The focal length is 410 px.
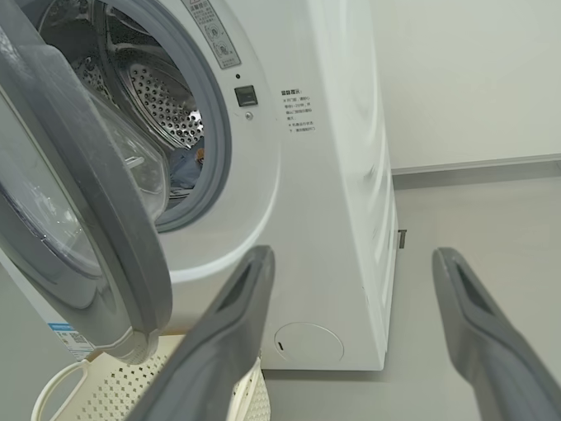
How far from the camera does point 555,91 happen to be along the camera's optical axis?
885 mm

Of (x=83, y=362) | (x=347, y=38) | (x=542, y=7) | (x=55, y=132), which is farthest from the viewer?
(x=542, y=7)

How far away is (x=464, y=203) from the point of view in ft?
3.230

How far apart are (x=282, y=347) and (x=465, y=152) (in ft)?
2.353

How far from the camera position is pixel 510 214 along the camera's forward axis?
894 millimetres

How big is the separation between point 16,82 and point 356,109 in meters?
0.385

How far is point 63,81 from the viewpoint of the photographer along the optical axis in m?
0.247

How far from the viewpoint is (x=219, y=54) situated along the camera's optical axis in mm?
427

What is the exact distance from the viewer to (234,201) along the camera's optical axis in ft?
1.696

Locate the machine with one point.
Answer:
[321,172]

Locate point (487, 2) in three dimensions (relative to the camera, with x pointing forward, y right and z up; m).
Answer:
(0.835, 0.451, 0.461)

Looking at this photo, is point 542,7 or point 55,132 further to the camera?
point 542,7

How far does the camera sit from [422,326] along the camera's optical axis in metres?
0.676

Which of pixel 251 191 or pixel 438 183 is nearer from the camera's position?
pixel 251 191

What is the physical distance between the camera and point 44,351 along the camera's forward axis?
884mm

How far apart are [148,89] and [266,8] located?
0.508 m

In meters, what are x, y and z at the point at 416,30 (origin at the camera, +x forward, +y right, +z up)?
(0.898, 0.310, 0.414)

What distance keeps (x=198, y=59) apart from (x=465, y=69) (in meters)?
0.729
